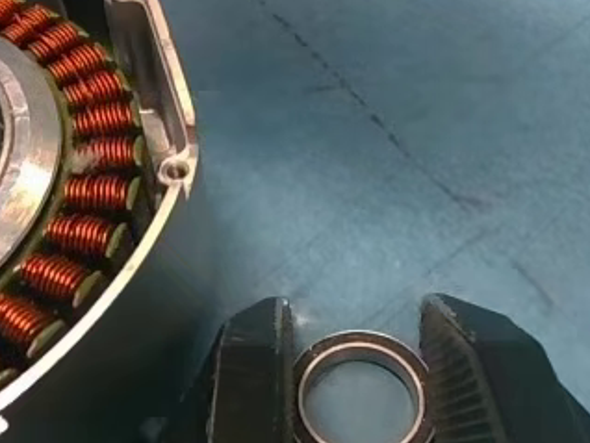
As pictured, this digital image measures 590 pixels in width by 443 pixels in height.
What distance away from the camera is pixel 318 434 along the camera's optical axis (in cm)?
9.3

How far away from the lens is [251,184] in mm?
120

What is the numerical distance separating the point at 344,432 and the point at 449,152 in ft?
0.17

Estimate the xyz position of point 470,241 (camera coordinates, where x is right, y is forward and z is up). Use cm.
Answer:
(2.7, 11.4, -0.3)

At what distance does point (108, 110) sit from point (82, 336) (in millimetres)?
37

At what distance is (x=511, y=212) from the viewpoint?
11.8 cm

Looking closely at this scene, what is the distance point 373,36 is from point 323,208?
0.04m

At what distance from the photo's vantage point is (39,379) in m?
0.07

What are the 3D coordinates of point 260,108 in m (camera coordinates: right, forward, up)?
(-0.006, 0.130, 0.020)

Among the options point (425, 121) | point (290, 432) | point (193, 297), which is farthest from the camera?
point (425, 121)

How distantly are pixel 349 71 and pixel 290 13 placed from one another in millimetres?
20

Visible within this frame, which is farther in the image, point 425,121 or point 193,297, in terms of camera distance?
point 425,121

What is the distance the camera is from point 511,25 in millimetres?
146

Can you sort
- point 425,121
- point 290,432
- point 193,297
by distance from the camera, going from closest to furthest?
1. point 290,432
2. point 193,297
3. point 425,121

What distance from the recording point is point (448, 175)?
12.2cm

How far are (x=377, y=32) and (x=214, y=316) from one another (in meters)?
0.07

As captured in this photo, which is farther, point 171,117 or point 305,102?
point 305,102

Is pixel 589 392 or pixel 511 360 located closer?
pixel 511 360

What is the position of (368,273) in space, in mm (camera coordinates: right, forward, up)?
(11, 110, -8)

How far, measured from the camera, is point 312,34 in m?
0.14

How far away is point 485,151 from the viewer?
12.6 centimetres

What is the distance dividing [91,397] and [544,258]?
71mm

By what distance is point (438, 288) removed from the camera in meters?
0.11
